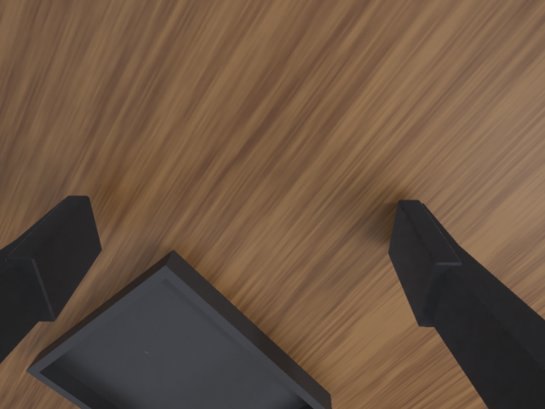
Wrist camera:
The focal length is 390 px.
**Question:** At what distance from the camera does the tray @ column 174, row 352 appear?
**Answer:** The z-distance from the camera to the tray @ column 174, row 352 is 17.0 cm.

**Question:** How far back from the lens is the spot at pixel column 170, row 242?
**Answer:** From the viewpoint of this photo, the spot at pixel column 170, row 242 is 14.9 cm away.

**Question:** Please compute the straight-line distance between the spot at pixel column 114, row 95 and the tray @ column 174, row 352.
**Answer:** The straight-line distance between the spot at pixel column 114, row 95 and the tray @ column 174, row 352 is 10.9 cm.

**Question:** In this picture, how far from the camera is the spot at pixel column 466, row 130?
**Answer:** The z-distance from the camera to the spot at pixel column 466, row 130 is 12.4 cm.

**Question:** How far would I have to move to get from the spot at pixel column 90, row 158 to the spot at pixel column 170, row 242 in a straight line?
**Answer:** The Euclidean distance from the spot at pixel column 90, row 158 to the spot at pixel column 170, row 242 measures 4.1 cm.

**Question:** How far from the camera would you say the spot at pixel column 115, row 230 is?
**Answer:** The camera's distance to the spot at pixel column 115, row 230 comes out to 14.8 cm.

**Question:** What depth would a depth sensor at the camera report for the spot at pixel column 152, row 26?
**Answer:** The camera is separated from the spot at pixel column 152, row 26 by 11.6 cm.

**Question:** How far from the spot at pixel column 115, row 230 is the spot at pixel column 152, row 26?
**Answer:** From the spot at pixel column 152, row 26 to the spot at pixel column 115, row 230 it is 7.4 cm.

